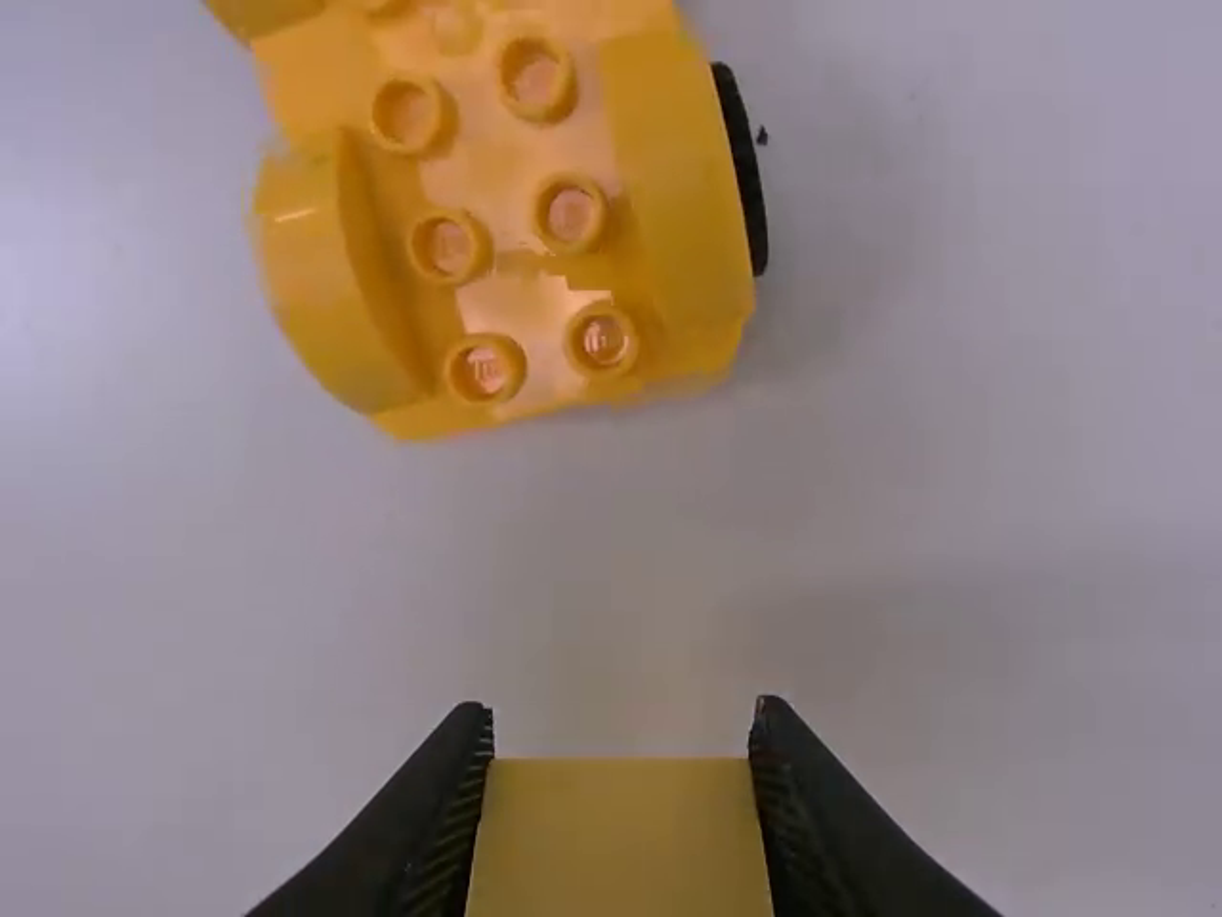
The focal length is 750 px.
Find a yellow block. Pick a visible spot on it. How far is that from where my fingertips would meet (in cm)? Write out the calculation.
Where the fingertips would meet: pixel (618, 741), depth ≈ 9.5 cm
Yellow block: pixel (621, 841), depth ≈ 8.2 cm
Ahead = object depth − fingertip depth = 8.2 − 9.5 = -1.3 cm
Right of the fingertips ≈ 0.0 cm
Down from the fingertips ≈ 0.6 cm
Total distance = √(ahead² + right² + down²) = √((-1.3)² + 0.0² + 0.6²) = 1.4 cm
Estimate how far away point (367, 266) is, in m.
0.087
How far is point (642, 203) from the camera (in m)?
0.079
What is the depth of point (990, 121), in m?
0.101
